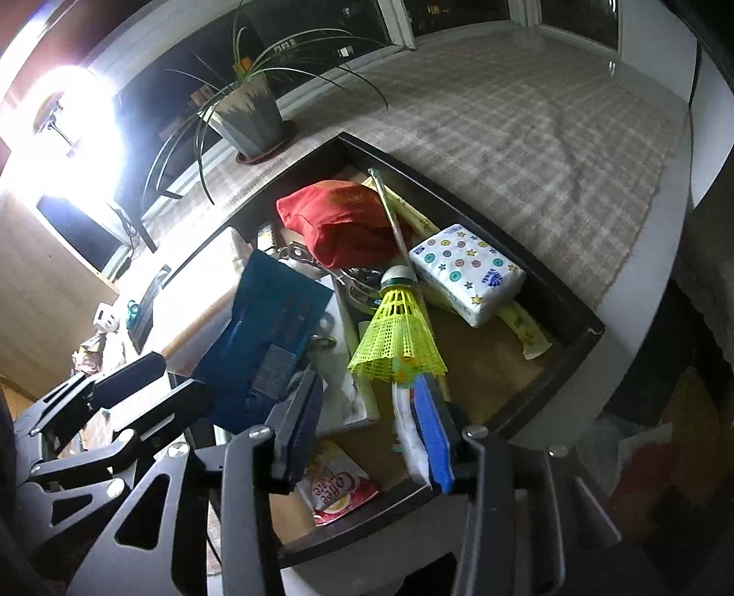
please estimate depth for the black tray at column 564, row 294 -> The depth is 153 mm.
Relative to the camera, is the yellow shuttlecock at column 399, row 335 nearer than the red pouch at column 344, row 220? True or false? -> True.
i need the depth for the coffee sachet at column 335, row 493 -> Roughly 181 mm from the viewpoint.
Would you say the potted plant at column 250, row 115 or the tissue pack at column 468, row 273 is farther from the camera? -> That would be the potted plant.
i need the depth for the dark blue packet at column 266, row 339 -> Approximately 173 mm.
